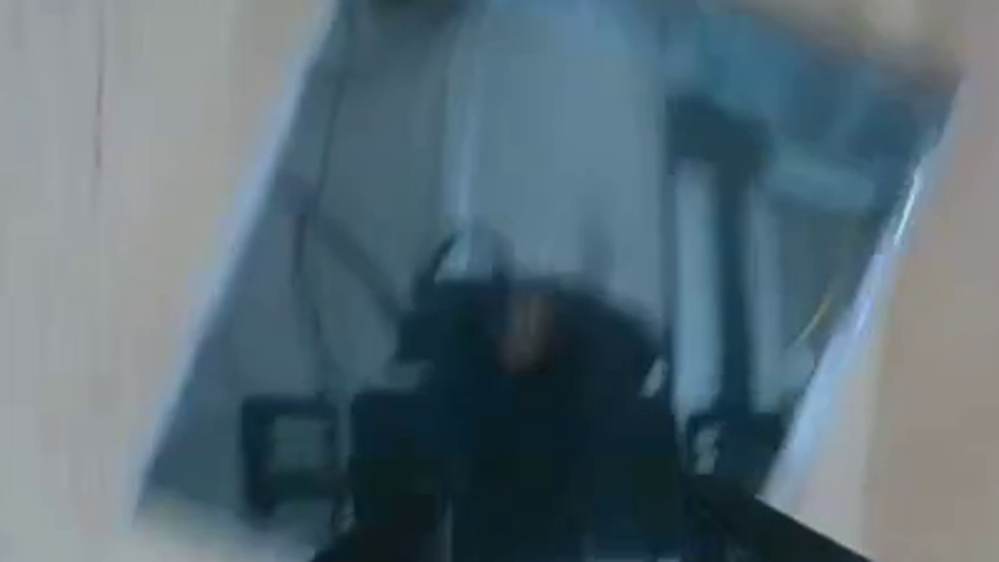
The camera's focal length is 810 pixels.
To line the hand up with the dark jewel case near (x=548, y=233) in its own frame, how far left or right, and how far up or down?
right by 0.4 cm; up by 2.7 cm
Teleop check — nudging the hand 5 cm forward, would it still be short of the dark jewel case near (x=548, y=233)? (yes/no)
yes
